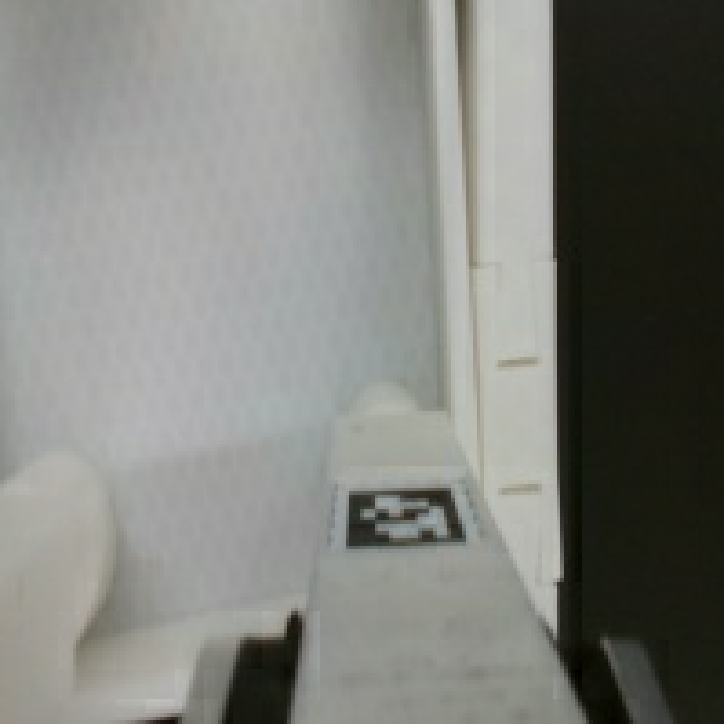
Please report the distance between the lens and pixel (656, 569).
187 millimeters

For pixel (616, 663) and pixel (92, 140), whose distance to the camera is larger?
pixel (92, 140)

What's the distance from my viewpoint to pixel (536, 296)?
152 millimeters

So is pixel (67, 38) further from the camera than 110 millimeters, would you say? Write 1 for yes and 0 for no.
1

